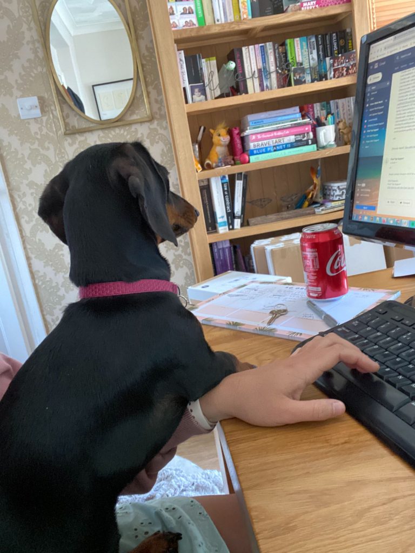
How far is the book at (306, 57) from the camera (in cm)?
193.0
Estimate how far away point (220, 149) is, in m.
2.010
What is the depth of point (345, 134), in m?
2.033
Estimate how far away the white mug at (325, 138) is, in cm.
197.7
